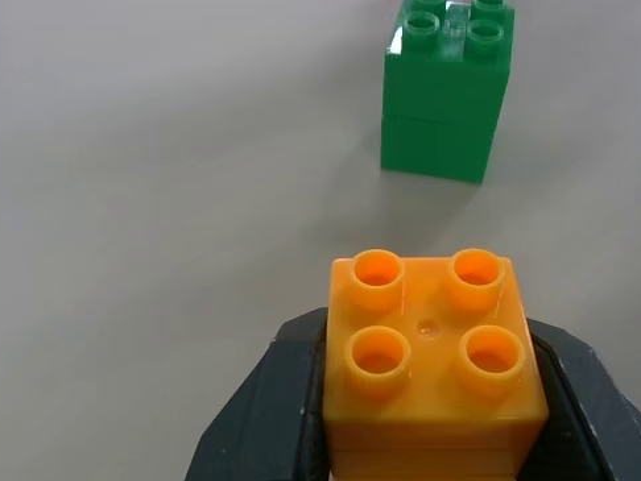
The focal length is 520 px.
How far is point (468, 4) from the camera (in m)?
0.156
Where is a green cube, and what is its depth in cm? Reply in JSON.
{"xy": [446, 95], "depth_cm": 14.4}
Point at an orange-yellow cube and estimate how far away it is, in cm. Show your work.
Position in the image: (429, 378)
Endpoints: (325, 380), (540, 380)
Size in pixels = 540 − 325 = 215 px
Actual size ≈ 3.1 cm
Distance from the camera = focal length × actual size / size in pixels = 520 × 3.1 / 215 = 7.5 cm
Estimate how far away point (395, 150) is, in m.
0.163
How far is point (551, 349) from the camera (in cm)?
7.8
